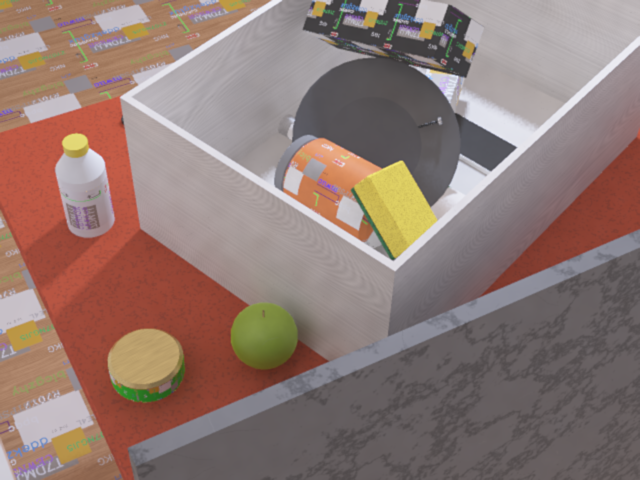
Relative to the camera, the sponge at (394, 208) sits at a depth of 1.08 meters.
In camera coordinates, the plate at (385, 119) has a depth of 1.31 meters.
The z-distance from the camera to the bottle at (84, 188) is 1.27 meters.
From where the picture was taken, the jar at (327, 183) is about 1.16 meters away.
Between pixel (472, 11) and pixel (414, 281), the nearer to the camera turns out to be pixel (414, 281).
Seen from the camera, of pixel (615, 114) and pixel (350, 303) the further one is pixel (615, 114).
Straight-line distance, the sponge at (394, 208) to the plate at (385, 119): 0.25 meters.
